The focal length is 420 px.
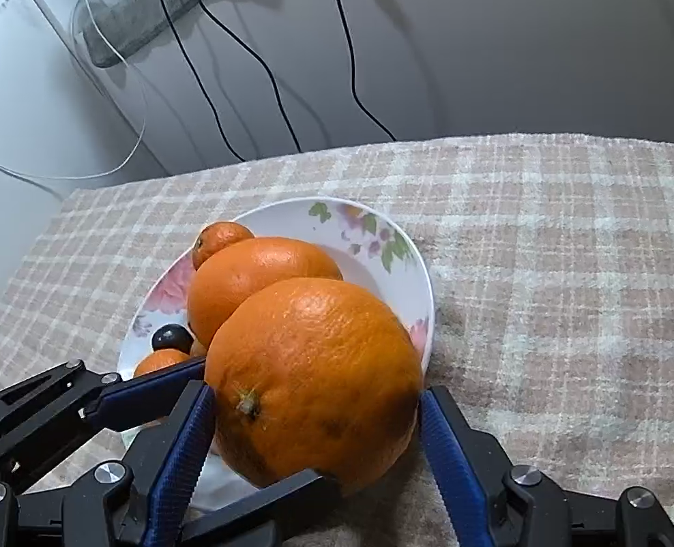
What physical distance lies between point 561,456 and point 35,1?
0.795 meters

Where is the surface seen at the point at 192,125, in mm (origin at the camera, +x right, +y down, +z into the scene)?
(-221, -230, 597)

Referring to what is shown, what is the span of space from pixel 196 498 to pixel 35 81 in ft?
2.062

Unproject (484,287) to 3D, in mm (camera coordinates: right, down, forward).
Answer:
(75, 7, 207)

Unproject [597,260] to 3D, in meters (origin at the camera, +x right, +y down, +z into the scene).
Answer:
(0.136, -0.007, 0.190)

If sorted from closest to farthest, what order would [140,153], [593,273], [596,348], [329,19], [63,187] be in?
1. [596,348]
2. [593,273]
3. [329,19]
4. [63,187]
5. [140,153]

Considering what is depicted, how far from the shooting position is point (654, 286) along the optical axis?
0.168 metres

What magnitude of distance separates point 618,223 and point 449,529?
18.0 cm

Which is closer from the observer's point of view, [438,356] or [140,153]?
[438,356]

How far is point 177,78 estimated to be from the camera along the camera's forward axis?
525mm

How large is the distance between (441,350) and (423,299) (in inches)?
1.21

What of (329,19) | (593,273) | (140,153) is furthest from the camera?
(140,153)

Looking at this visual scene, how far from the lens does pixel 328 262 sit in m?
0.186

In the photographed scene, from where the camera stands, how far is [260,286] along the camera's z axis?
0.550 feet

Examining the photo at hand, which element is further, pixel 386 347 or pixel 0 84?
pixel 0 84

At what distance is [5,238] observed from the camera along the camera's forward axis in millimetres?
451

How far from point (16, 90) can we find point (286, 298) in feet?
2.003

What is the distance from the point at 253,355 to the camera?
0.112 meters

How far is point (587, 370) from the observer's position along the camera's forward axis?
0.523 feet

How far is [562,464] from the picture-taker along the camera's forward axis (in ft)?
0.455

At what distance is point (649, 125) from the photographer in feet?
1.176

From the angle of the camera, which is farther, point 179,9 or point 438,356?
point 179,9
